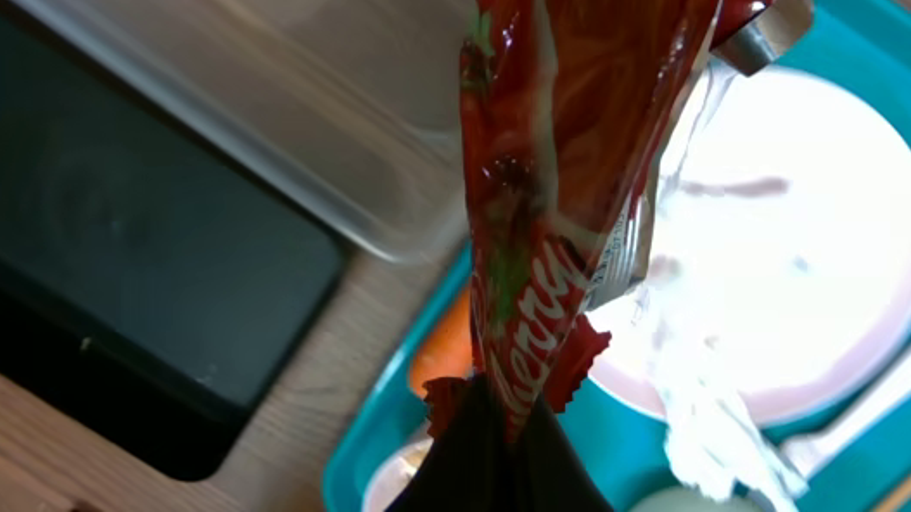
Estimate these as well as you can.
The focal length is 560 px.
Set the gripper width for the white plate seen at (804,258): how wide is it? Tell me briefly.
I'd estimate 12.6 centimeters.
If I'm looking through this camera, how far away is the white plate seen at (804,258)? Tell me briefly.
The white plate seen at (804,258) sits about 27.9 centimeters away.
